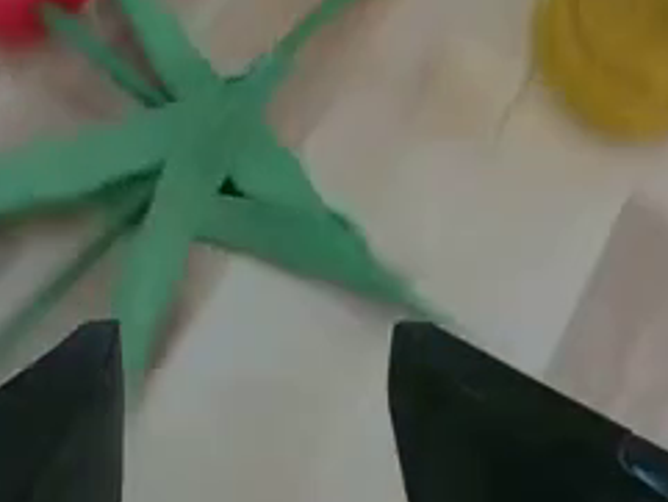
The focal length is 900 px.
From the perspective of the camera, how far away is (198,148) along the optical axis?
21.6 centimetres

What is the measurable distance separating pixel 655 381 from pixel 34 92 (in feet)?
0.61

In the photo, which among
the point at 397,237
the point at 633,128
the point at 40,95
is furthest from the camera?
the point at 633,128

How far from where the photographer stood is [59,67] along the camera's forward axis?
22.0 centimetres

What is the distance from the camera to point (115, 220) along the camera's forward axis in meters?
0.21

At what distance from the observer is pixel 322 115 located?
9.70 inches

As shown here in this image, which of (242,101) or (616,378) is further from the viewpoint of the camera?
(616,378)

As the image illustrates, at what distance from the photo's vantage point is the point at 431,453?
0.10 m

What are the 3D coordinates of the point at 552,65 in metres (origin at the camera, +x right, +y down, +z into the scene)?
(0.061, -0.054, 0.269)

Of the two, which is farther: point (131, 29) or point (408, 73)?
point (408, 73)

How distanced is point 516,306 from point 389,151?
0.05 metres

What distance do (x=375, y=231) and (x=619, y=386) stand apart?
0.263 ft

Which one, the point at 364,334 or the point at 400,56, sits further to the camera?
the point at 400,56

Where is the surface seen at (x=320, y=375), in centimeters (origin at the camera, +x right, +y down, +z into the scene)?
(-0.5, 3.1, 23.0)

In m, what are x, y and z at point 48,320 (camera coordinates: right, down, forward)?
(-0.068, 0.017, 0.206)

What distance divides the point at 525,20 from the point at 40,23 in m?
0.15

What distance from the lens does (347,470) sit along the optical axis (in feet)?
0.74

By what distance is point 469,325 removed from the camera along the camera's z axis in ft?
0.82

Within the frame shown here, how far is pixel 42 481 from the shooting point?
6.6 centimetres

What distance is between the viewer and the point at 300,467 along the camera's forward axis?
0.22 meters

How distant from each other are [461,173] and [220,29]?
0.08 meters

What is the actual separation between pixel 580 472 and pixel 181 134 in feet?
0.52

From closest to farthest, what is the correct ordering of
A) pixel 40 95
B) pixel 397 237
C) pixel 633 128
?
pixel 40 95 < pixel 397 237 < pixel 633 128
